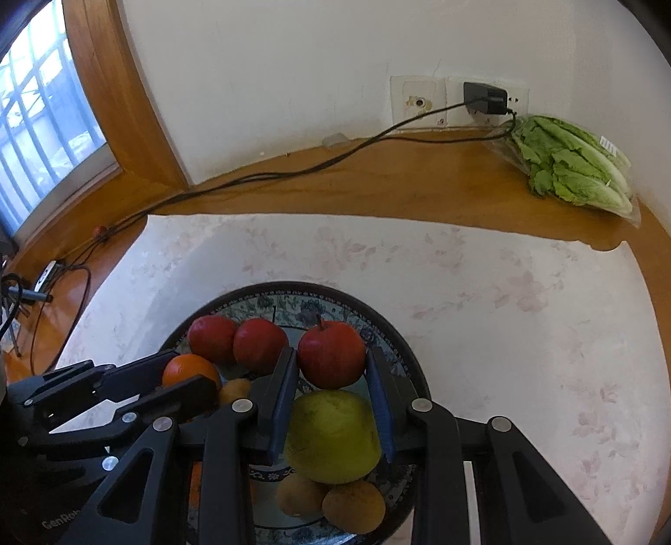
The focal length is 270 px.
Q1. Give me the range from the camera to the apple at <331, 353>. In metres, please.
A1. 0.107 m, roughly.

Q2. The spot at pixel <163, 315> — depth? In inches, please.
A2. The camera is 7.8 in from the spot at pixel <163, 315>.

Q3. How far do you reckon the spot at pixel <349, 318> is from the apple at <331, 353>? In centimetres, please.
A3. Looks like 4.9 cm.

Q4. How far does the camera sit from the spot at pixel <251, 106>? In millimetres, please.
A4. Close to 314 mm.

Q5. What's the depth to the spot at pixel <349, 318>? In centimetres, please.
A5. Around 15.5 cm.

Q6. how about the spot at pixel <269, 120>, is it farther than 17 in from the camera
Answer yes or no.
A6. No

